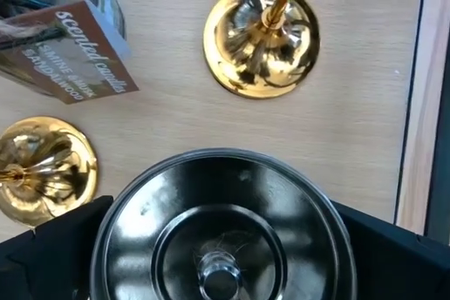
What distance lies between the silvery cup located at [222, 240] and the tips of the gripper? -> 0.032 m
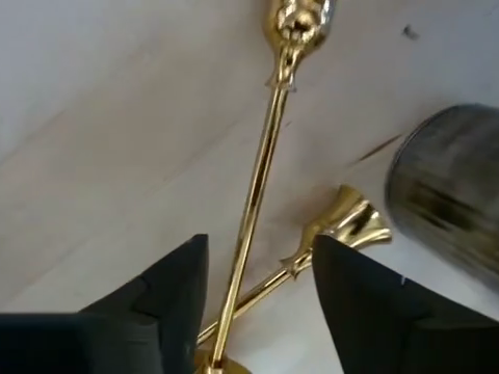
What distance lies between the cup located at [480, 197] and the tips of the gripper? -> 0.088 m
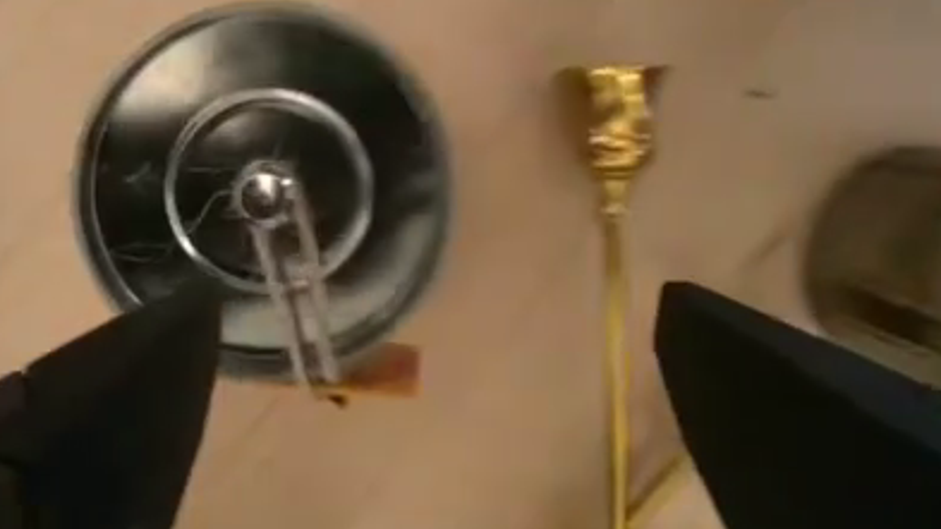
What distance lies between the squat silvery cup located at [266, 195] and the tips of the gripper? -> 0.054 m
